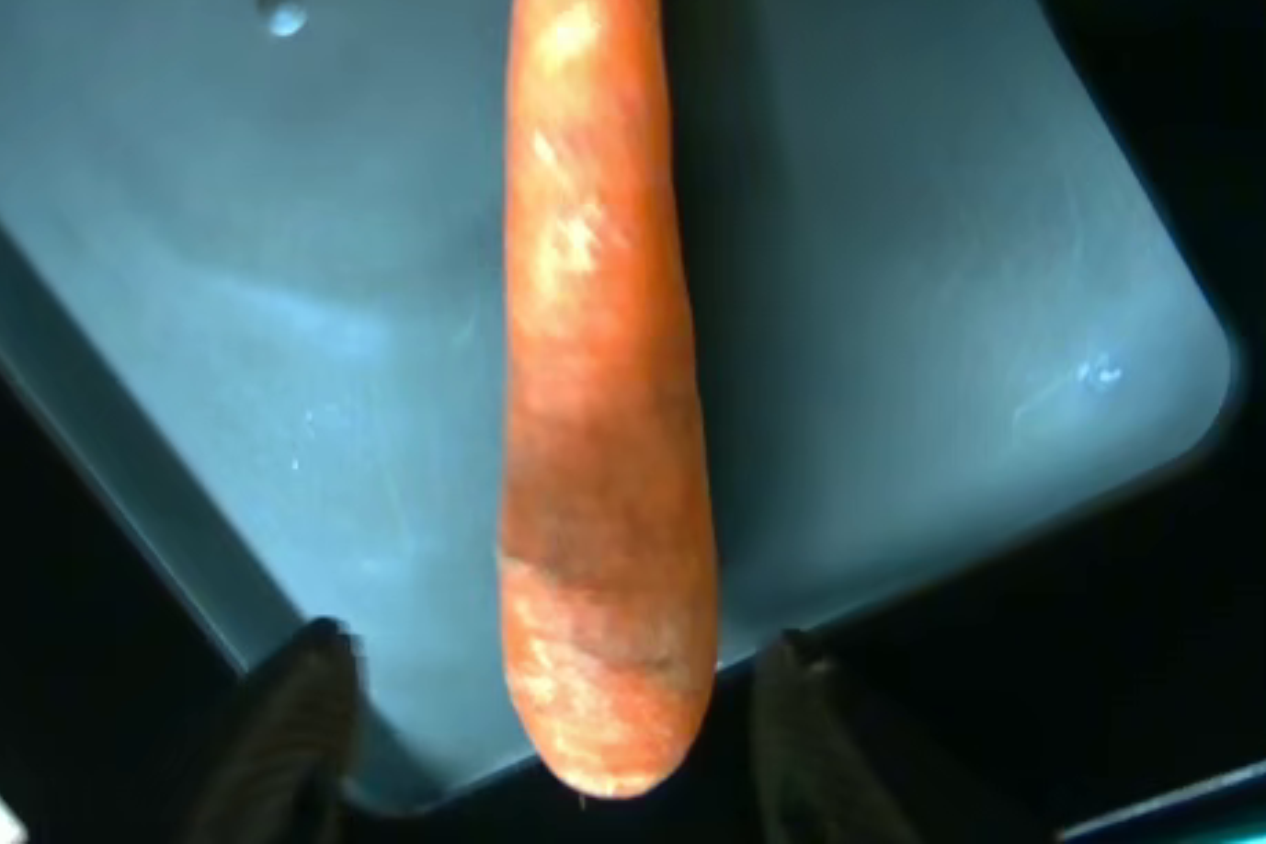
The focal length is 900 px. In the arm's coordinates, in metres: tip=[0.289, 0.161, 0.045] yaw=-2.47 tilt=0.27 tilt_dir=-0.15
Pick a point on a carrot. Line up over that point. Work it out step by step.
Carrot: at (608, 544)
Going straight down, the gripper lands at: (576, 590)
Offset right in the image ≈ 0.004 m
Offset up in the image ≈ 0.005 m
Image right, in the arm's axes = (cos(yaw), sin(yaw)) = (cos(-2.47), sin(-2.47)) = (-0.783, -0.622)
Image up, in the arm's axes = (-sin(yaw), cos(yaw)) = (0.622, -0.783)
Move = offset right · image right + offset up · image up = 0.004 · (-0.783, -0.622) + 0.005 · (0.622, -0.783) = (0.000, -0.006) m
Target = tip + move = (0.289, 0.161) + (0.000, -0.006) = (0.289, 0.155) m
Distance to move = √(0.000² + (-0.006)²) = 0.006 m
Lined up before moving (within 0.02 m)? 0.006 < 0.02, so yes
